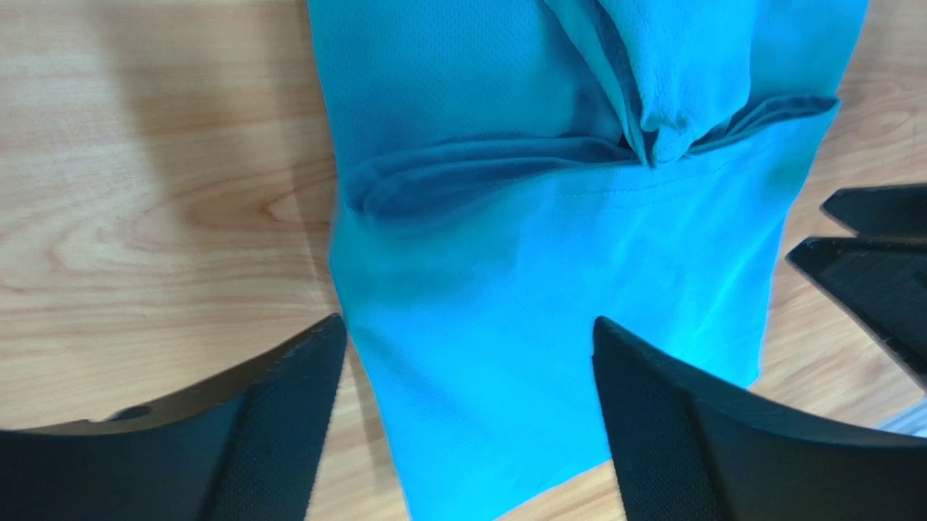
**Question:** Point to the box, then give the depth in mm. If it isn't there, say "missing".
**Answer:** missing

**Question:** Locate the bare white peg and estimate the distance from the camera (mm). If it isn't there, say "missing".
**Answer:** missing

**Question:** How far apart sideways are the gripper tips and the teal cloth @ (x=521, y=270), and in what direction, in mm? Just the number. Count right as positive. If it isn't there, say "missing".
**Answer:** 20

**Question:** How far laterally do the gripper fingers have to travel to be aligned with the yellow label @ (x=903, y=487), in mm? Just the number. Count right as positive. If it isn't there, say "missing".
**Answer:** missing

